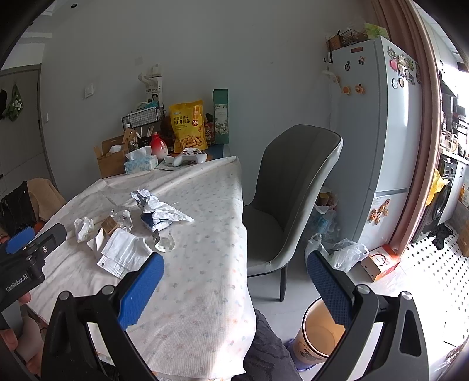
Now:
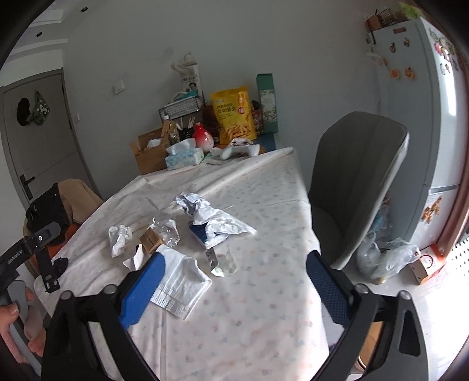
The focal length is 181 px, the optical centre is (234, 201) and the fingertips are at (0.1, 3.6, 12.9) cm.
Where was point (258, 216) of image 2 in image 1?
[197, 209]
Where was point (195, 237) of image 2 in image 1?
[145, 225]
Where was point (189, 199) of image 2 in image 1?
[141, 194]
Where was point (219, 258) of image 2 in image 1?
[162, 239]
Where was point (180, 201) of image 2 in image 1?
[134, 195]
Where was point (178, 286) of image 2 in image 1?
[129, 259]
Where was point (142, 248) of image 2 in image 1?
[102, 231]
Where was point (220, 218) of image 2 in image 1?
[164, 208]
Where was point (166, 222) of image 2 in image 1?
[122, 212]
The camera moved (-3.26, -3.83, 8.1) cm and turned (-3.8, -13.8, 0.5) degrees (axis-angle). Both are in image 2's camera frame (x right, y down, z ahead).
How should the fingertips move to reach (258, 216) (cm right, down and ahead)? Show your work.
Match in image 1: (197, 209)
Lens distortion: small
With the camera's turn undone = (197, 209) rotated by (3.8, 13.8, -0.5) degrees = (241, 197)
Parallax in y = 197 - 216 = -19 px
Pixels from centre = 197 - 201 = -4 px
Depth = (focal length * move down - pixels from centre * move ahead) / parallax = (181 * (-3.83) - (-4) * 8.1) / (-19) = (-693.23 - (-32.4)) / (-19) = -660.83 / (-19) = 34.8 cm
Right of the camera = (x - centre x) * depth / focal length = (258 - 234) * 34.8 / 181 = 4.6 cm
Down from the camera = (y - centre y) * depth / focal length = (216 - 201) * 34.8 / 181 = 2.9 cm
From the fingertips = (right, down, depth) - fingertips = (4.6, 2.9, 34.8) - (0.1, 3.6, 12.9) = (4.5, -0.7, 21.9) cm
Would closing now pinch that exact spot? no
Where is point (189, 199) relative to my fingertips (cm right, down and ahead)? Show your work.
Match in image 1: (141, 194)
Lens distortion: too large to triangulate
Estimated depth: about 33.6 cm
Right of the camera: about -8.6 cm
Down from the camera: about -0.3 cm
From the fingertips = (right, down, depth) - fingertips = (-8.6, -0.3, 33.6) - (0.1, 3.6, 12.9) = (-8.7, -3.9, 20.7) cm
Would closing now pinch that exact spot? no
